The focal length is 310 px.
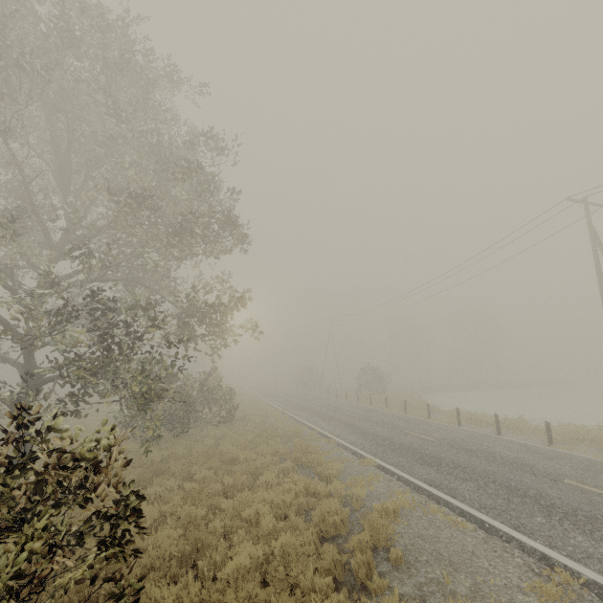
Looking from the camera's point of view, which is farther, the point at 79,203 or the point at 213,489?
the point at 79,203

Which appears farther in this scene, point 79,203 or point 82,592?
point 79,203

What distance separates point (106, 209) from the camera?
11616mm

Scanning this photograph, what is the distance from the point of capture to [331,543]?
649cm

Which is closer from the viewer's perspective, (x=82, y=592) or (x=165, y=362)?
(x=82, y=592)

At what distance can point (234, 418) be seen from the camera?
2043cm

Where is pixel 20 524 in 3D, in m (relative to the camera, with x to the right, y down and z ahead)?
(-3.41, 2.70, 3.71)

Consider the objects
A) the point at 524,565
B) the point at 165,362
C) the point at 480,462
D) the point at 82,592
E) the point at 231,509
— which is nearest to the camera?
the point at 82,592

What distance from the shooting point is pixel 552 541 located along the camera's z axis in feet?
19.6

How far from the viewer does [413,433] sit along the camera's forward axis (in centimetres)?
1507

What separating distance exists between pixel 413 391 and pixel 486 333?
103 feet

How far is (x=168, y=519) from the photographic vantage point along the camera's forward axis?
715 centimetres

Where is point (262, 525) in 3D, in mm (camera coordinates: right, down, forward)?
(-831, 4784, 6544)

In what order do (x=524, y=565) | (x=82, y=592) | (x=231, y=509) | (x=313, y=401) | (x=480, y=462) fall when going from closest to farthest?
(x=82, y=592), (x=524, y=565), (x=231, y=509), (x=480, y=462), (x=313, y=401)

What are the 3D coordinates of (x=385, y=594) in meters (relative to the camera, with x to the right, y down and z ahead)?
(1.35, 4.73, 4.96)

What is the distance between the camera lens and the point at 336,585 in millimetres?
5336

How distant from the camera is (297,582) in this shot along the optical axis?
521 cm

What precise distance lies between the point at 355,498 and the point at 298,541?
2698 millimetres

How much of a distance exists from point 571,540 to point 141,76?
18446mm

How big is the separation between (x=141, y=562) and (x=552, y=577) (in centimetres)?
699
